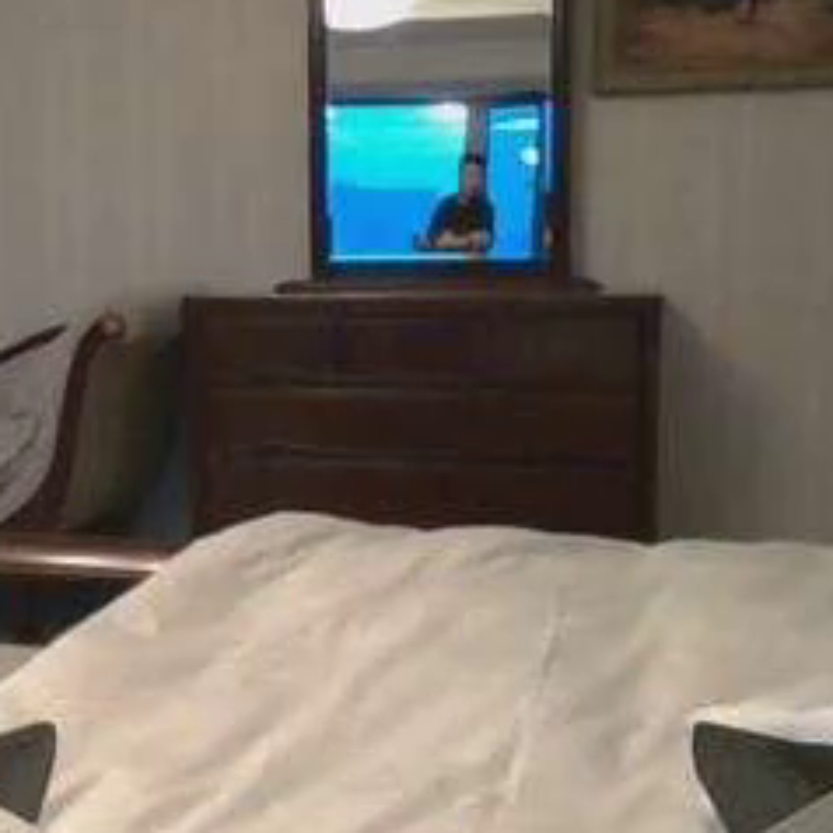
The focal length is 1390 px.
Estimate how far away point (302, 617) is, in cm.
144.1
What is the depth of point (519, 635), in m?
1.321
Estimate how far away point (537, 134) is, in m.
3.569
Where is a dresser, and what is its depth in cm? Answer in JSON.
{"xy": [449, 407], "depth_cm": 325.8}
